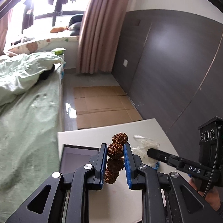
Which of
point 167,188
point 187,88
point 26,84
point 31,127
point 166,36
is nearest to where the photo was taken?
point 167,188

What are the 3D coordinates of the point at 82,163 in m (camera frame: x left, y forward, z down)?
(0.082, 0.256, 0.140)

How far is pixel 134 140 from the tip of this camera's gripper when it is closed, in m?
0.275

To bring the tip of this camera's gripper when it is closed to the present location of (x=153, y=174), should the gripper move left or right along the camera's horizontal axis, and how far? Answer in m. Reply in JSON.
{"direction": "right", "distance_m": 0.029}

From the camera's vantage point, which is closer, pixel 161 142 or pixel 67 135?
pixel 67 135

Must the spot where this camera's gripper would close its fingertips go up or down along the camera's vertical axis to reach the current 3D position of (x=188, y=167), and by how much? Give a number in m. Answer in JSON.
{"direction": "down", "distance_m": 0.035}

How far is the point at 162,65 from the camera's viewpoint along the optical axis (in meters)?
0.784

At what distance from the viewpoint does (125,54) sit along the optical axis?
4.292ft

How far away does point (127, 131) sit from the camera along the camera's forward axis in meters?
0.409

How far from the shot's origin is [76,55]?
4.701ft

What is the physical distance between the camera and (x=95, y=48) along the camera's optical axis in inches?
52.22

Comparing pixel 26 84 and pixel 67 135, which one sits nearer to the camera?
pixel 67 135

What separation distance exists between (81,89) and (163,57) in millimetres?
1041

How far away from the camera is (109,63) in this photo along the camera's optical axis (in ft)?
5.315

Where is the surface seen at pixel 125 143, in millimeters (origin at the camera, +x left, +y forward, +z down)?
(-18, 130, 41)

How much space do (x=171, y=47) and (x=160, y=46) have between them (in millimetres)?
123

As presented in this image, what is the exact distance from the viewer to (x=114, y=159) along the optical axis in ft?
0.389

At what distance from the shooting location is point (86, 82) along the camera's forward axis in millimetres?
1482

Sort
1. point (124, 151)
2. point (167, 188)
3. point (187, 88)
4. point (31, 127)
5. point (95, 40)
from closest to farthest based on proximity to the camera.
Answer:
point (167, 188), point (124, 151), point (31, 127), point (187, 88), point (95, 40)

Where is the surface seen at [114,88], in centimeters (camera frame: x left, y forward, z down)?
(-4.2, 147.8, -32.1)

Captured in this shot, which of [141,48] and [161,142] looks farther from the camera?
[141,48]

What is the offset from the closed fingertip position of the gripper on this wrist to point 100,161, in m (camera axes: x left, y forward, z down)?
(0.013, -0.043, -0.001)

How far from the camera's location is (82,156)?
0.895ft

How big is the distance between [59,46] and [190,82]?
1.654 metres

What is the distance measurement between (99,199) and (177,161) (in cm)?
22.9

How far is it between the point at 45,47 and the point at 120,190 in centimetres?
178.7

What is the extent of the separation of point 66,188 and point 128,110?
115.8cm
